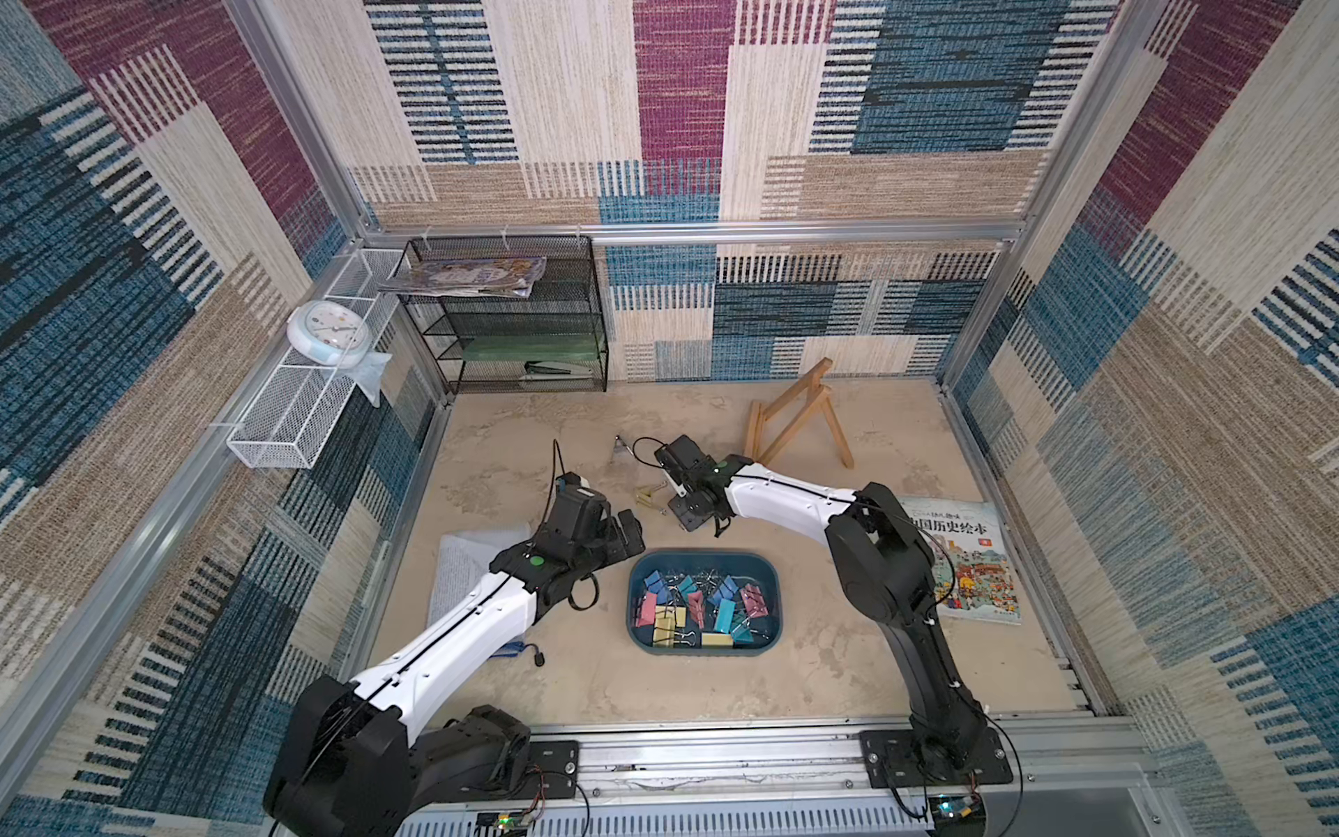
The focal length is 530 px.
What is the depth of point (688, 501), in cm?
86.2
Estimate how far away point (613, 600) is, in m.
0.900
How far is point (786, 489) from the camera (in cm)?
64.9
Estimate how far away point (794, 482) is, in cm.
65.6
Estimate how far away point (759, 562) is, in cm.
88.3
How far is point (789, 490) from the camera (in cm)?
64.9
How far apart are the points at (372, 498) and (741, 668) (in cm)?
73.0
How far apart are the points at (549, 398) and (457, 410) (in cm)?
21.0
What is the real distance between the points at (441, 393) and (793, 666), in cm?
95.0
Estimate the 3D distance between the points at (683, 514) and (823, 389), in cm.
31.4
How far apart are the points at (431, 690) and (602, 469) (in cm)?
64.2
